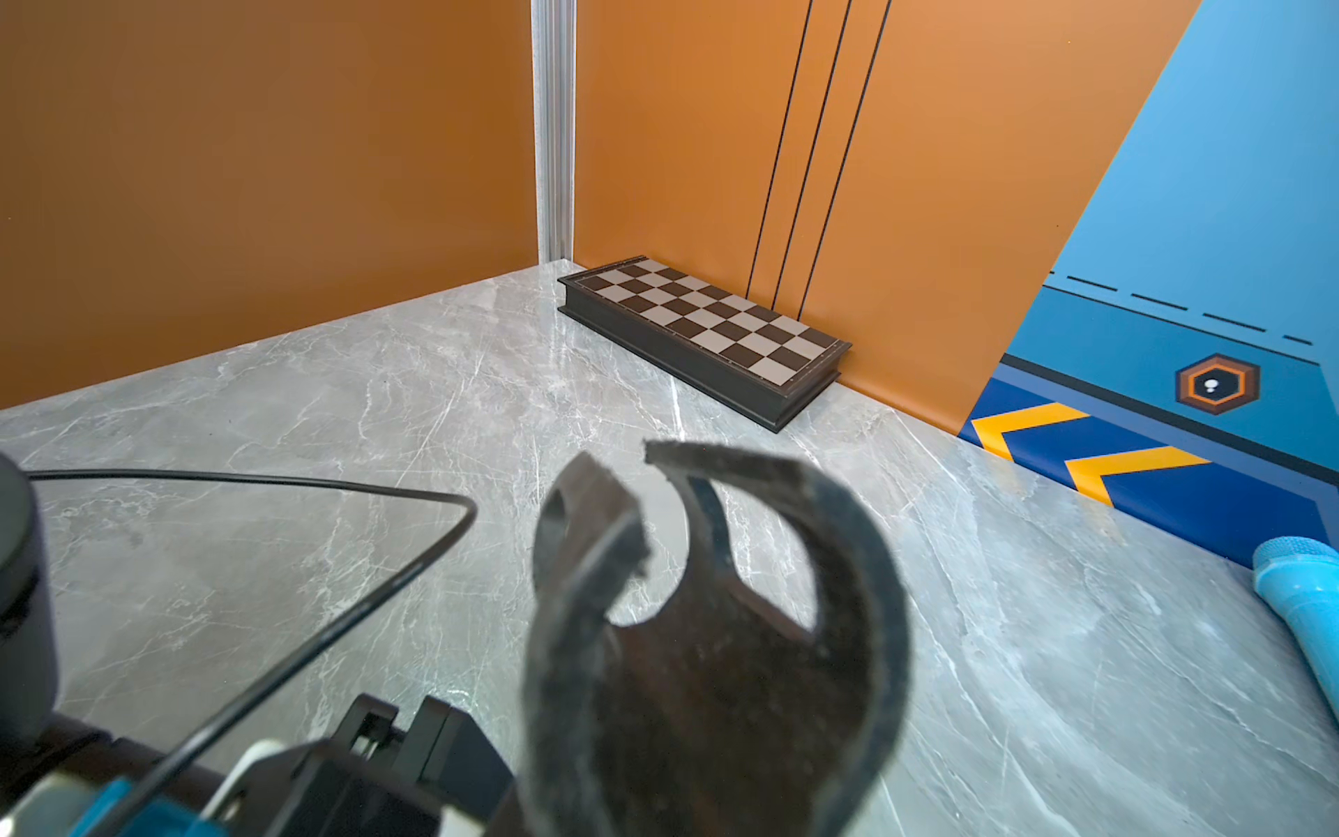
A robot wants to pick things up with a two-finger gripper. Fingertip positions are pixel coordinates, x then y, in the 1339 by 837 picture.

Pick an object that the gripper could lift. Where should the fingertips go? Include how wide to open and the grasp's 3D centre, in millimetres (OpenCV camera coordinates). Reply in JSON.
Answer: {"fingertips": [[333, 592], [397, 648]], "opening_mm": 55, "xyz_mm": [-159, 107, 257]}

